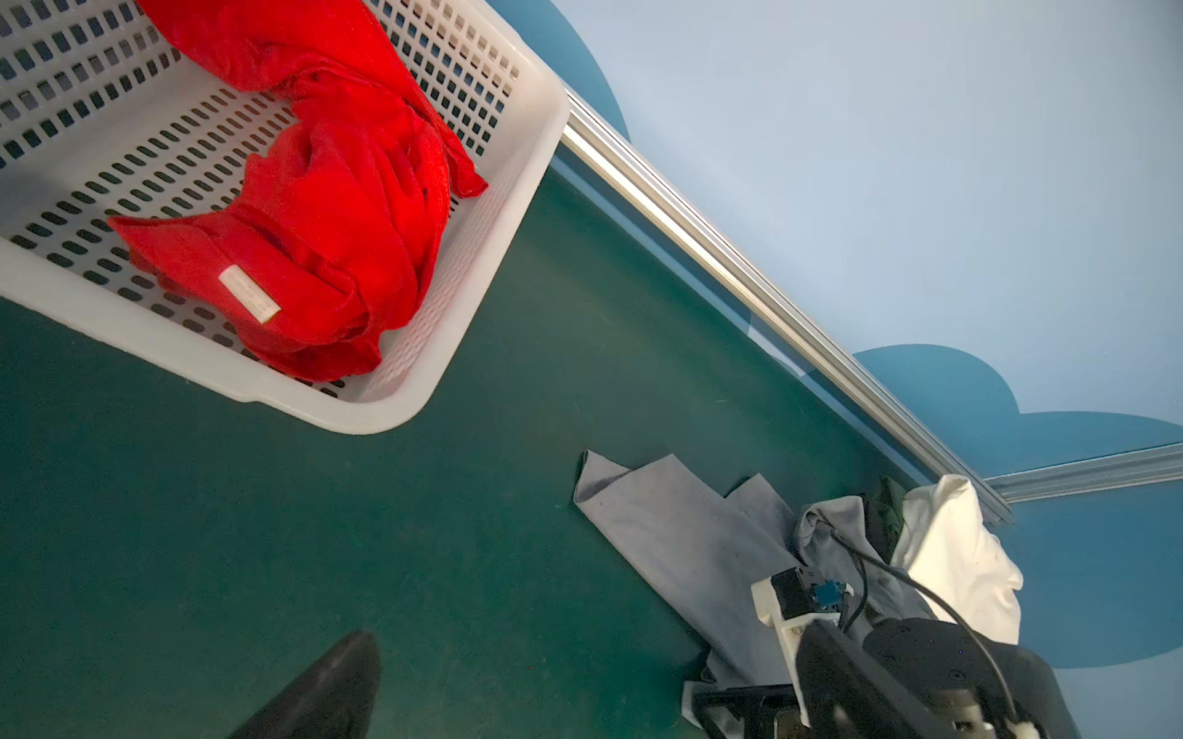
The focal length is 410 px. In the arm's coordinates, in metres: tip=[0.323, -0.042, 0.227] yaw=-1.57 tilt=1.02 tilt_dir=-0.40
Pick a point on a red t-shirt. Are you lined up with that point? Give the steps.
Red t-shirt: pixel (332, 192)
Where the gripper would land if lowered straight down: (395, 606)
Gap right in the image: about -0.083 m
Gap up in the image: about 0.182 m
Image right, in the arm's axes = (cos(yaw), sin(yaw)) = (cos(-1.57), sin(-1.57)) = (0.001, -1.000)
Image up, in the arm's axes = (-sin(yaw), cos(yaw)) = (1.000, 0.001)
Move = gap right * image right + gap up * image up = -0.083 * (0.001, -1.000) + 0.182 * (1.000, 0.001) = (0.182, 0.083) m
Target = tip + move = (0.323, -0.042) + (0.182, 0.083) = (0.505, 0.041) m
Length of the move = sqrt(0.182^2 + 0.083^2) = 0.200 m
Lined up (within 0.02 m)? 0.200 >= 0.02, so no
